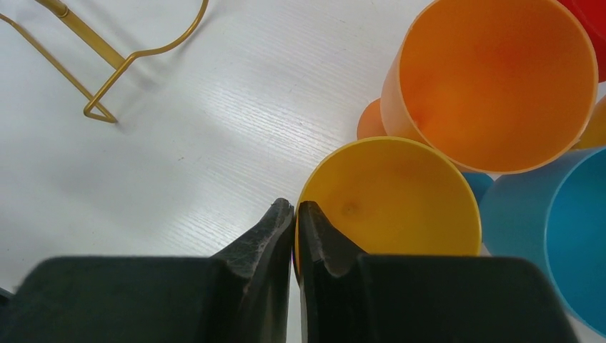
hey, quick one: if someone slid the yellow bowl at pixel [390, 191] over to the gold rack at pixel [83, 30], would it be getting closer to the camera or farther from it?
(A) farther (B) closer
(A) farther
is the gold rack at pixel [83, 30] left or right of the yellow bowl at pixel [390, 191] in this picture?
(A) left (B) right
(A) left
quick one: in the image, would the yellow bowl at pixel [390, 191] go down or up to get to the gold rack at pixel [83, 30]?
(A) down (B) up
(B) up
